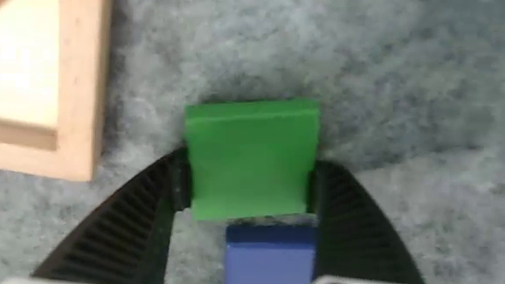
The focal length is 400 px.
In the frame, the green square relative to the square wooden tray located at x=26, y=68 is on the right.
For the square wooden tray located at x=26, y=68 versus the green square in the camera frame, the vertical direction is up.
